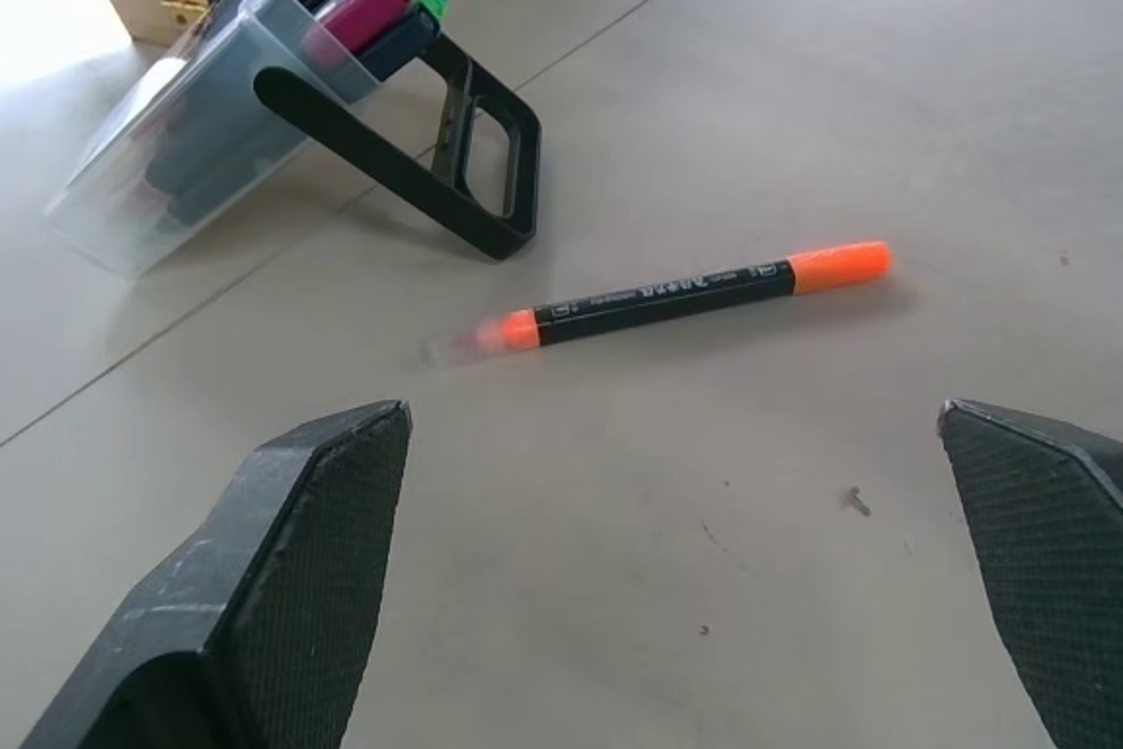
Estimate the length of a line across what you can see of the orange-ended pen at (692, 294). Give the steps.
Actual span: about 13.6 cm
Endpoints: (451, 344), (890, 255)
Span in the image = sqrt((890 - 451)^2 + (344 - 255)^2) = 448 px
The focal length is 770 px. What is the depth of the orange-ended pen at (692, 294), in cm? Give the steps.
Depth = focal length * actual span / span in the image = 770 * 13.6 / 448 = 23.4 cm
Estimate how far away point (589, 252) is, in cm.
25.4
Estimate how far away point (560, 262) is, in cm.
25.1
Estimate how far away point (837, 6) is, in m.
0.348
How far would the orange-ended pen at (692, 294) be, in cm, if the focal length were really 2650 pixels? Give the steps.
Depth = focal length * actual span / span in the image = 2650 * 13.6 / 448 = 80.4 cm
